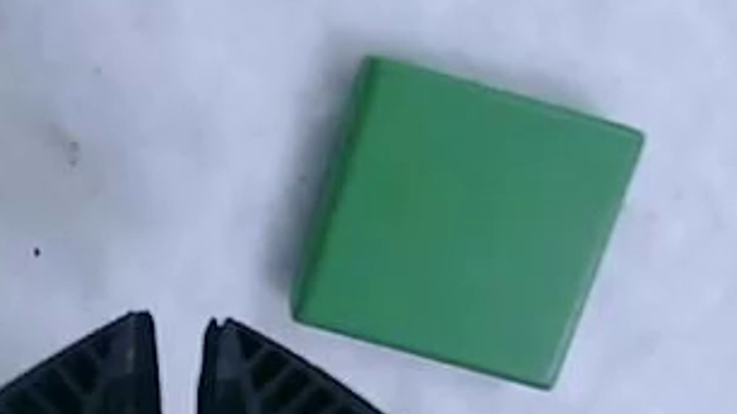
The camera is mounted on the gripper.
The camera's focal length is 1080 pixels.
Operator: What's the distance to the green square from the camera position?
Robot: Its depth is about 13.8 cm.
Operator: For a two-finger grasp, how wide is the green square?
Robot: 3.7 cm, roughly.
